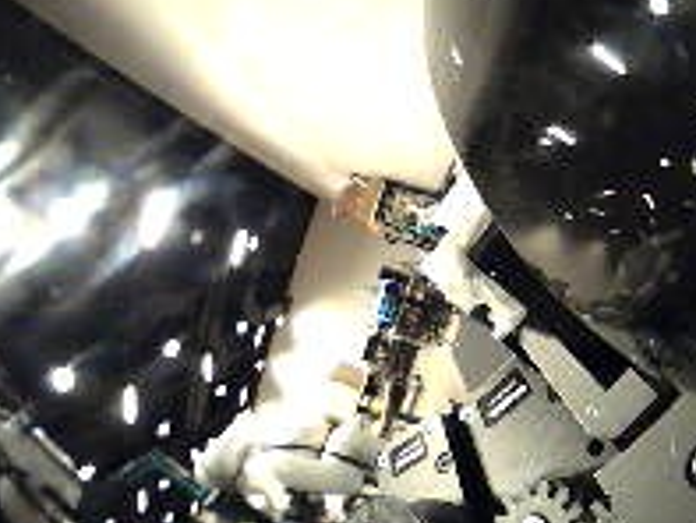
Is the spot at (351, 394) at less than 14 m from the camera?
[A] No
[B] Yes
[B] Yes

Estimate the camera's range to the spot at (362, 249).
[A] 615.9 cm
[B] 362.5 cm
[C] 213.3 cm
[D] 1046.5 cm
[A] 615.9 cm

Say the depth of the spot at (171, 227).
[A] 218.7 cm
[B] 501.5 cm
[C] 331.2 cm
[C] 331.2 cm

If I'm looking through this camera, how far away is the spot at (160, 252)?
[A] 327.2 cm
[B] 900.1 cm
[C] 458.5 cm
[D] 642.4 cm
[A] 327.2 cm

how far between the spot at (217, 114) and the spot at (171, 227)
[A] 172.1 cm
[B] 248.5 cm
[A] 172.1 cm

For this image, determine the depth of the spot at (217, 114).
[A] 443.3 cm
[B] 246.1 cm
[B] 246.1 cm

